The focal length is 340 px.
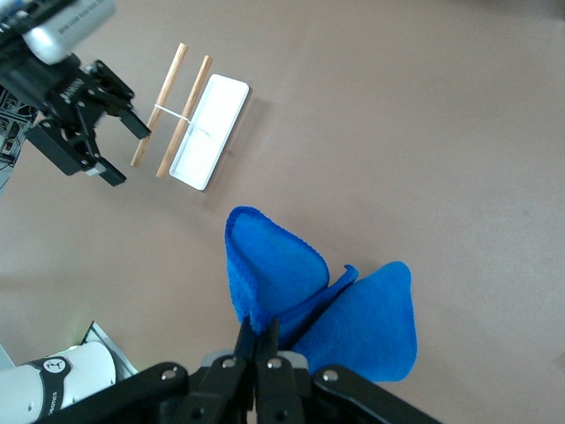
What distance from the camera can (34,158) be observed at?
1.02 m

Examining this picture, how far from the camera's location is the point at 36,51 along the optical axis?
13.79 inches

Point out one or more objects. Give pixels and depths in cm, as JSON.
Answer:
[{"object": "rack", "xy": [207, 118], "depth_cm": 74.4}, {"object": "towel", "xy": [353, 309], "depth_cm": 20.4}]

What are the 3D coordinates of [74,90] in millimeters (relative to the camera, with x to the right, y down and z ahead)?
(-241, -141, 387)

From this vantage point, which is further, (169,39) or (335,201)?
(169,39)

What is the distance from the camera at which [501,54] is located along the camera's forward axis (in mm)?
517

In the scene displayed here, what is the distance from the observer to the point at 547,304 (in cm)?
44.6

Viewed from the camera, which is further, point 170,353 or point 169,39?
point 169,39

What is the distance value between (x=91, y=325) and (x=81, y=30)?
0.69 m

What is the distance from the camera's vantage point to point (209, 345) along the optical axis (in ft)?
2.17

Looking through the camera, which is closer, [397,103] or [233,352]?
[233,352]

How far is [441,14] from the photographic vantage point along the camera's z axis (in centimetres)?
56.5

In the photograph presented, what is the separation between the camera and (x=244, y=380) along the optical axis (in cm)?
11.6

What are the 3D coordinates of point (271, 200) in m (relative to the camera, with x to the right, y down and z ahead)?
(-0.025, -0.025, 0.651)

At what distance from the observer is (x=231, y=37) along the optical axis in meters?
0.76

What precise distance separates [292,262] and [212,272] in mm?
520

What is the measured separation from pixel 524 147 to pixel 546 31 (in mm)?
177

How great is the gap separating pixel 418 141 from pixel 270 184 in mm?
272
